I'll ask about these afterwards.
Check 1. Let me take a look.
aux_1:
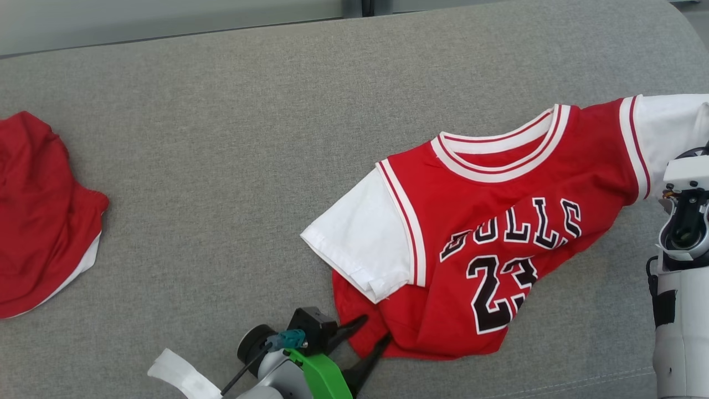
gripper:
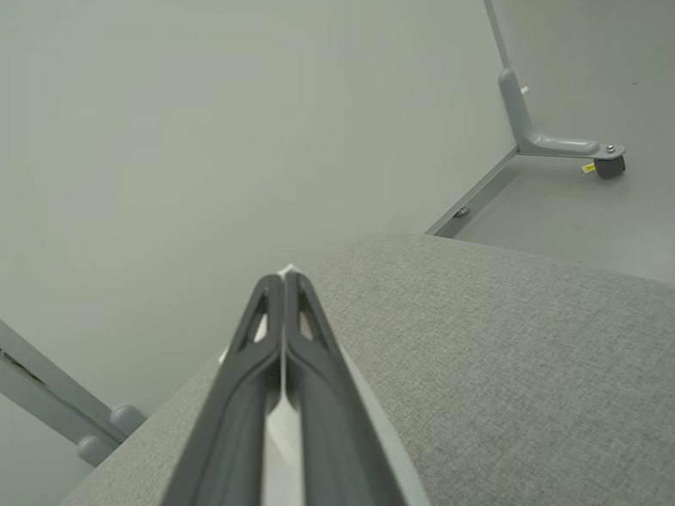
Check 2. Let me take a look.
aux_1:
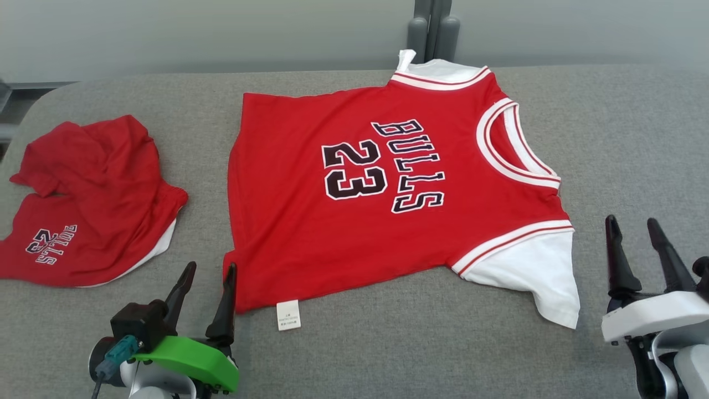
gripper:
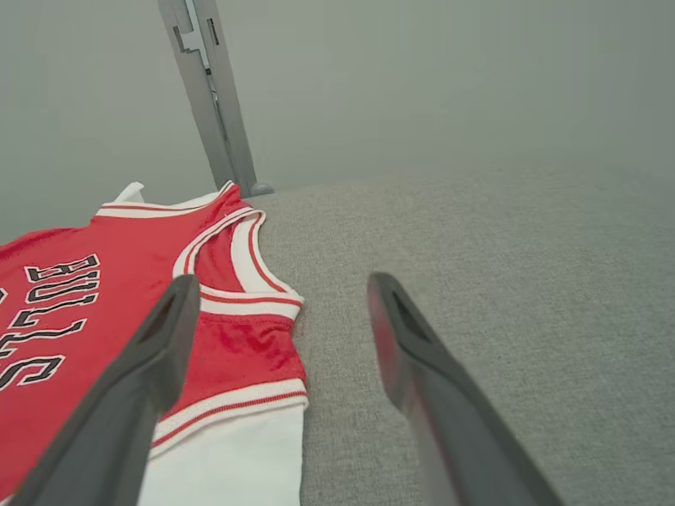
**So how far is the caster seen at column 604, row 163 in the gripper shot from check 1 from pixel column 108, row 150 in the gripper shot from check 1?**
Roughly 88 cm.

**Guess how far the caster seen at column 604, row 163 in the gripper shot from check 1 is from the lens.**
Maybe 89 cm.

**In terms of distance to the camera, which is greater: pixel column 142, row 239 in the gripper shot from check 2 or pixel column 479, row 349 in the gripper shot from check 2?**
The more distant is pixel column 142, row 239 in the gripper shot from check 2.

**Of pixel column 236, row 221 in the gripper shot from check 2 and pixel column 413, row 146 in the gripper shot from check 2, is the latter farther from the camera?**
yes

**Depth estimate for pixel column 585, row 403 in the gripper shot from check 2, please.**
That's 21 cm.

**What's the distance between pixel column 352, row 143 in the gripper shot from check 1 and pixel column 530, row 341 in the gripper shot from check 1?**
It comes to 53 cm.

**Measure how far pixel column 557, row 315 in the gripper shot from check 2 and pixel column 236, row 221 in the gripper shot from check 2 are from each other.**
Roughly 24 cm.

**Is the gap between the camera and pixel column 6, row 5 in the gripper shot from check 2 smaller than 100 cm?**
yes

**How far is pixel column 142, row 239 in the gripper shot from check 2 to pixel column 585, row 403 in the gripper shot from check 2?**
About 32 cm.

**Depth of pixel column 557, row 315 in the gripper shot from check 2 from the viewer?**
Somewhere near 25 cm.

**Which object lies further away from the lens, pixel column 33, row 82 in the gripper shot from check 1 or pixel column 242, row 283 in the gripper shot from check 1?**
Pixel column 242, row 283 in the gripper shot from check 1, by depth.

